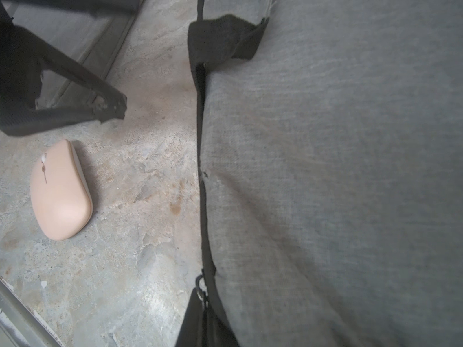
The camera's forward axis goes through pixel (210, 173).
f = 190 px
Give the pink mouse's coordinates in the camera frame, in centimetres, with axes x right, y down, z forward. Answer: [-14.4, 1.3, 18.7]
